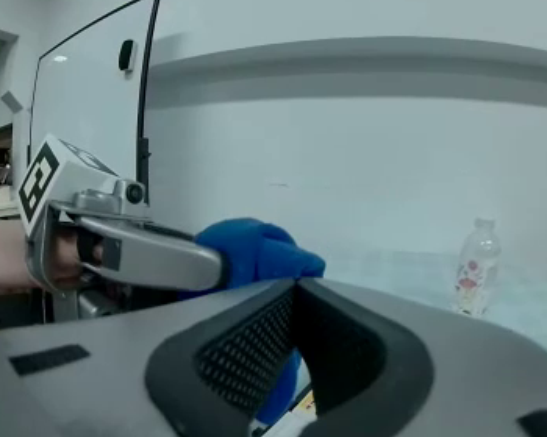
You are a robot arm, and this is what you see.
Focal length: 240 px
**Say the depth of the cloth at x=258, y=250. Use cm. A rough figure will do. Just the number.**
14

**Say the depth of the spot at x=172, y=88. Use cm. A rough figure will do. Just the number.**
97

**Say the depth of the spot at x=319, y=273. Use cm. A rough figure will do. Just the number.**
14

